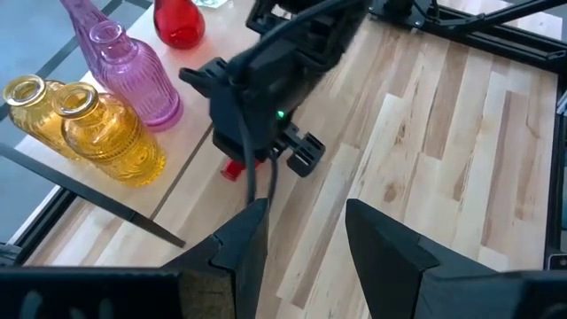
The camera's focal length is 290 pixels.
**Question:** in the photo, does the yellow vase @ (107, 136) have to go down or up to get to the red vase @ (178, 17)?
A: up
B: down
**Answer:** A

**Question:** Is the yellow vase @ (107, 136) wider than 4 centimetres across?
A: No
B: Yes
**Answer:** B

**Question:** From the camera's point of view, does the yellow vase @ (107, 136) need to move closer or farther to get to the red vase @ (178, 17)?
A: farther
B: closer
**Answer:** A

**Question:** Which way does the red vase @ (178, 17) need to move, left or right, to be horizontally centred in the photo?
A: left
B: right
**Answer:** B

